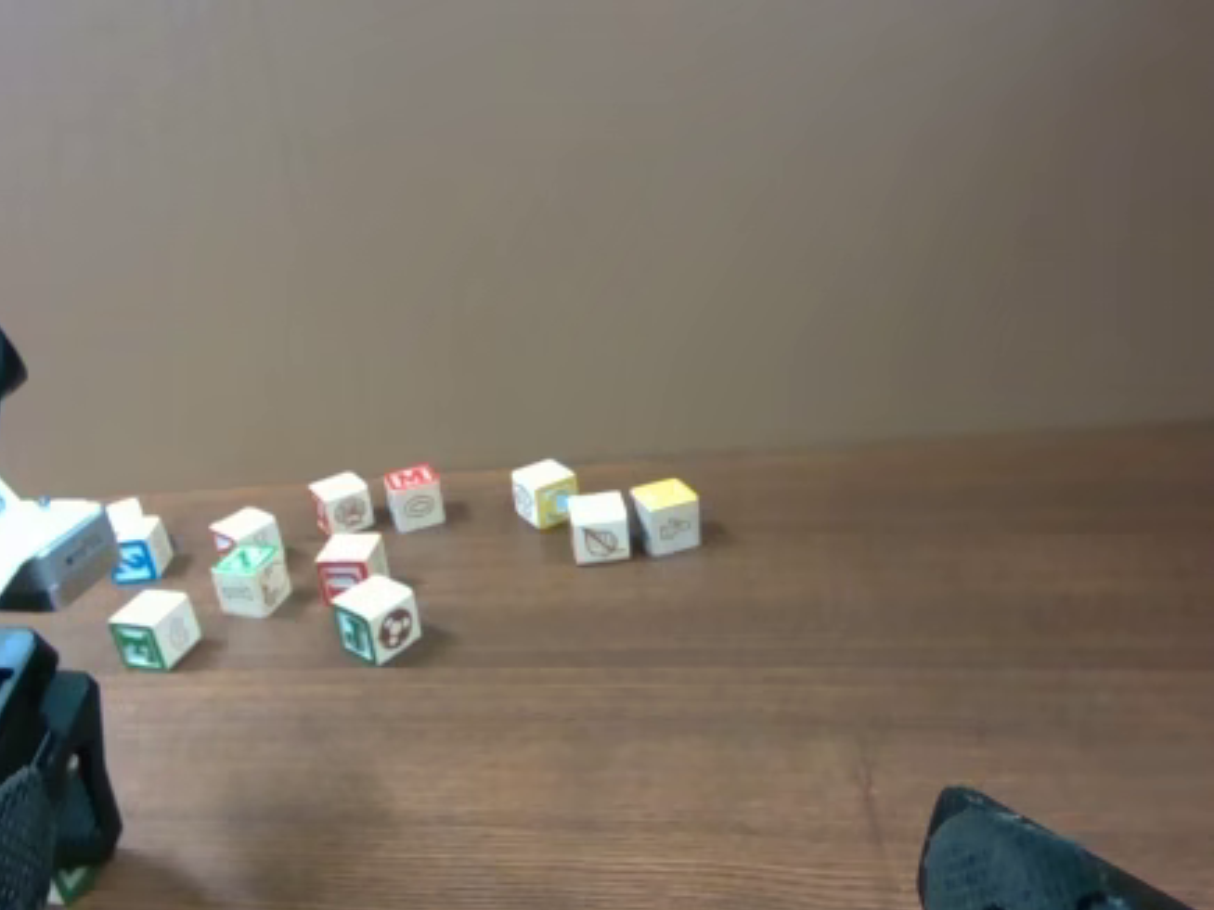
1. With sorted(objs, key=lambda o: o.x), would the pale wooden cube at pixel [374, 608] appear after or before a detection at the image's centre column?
before
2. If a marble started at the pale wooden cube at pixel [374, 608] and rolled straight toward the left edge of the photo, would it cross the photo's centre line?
no
